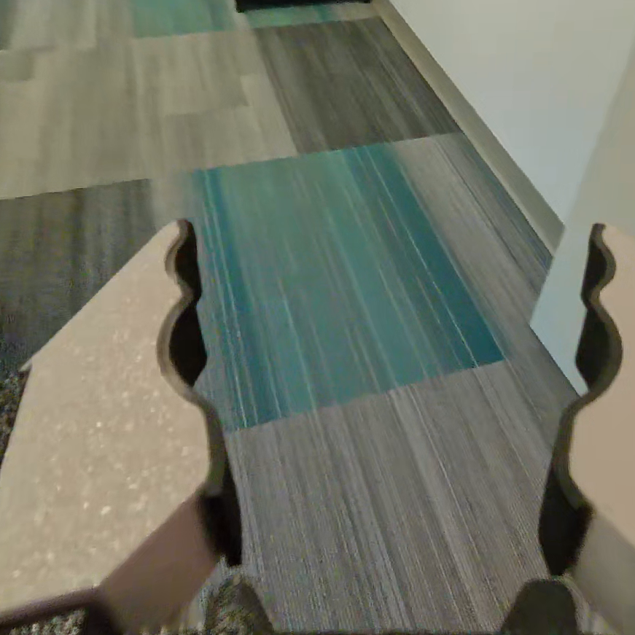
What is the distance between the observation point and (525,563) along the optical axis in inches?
42.47

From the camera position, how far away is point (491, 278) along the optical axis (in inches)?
59.98

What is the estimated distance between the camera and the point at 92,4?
2580 mm

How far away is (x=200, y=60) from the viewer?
2280 millimetres

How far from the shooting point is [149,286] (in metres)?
0.112

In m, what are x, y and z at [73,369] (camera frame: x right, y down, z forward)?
(-0.036, 0.007, 0.095)

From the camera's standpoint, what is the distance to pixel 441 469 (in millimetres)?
1205

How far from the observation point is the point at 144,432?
83 millimetres

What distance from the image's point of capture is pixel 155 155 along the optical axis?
1.907m

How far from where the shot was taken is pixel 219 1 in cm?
261.2

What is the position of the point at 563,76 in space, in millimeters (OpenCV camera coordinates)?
(622, -606, 1364)
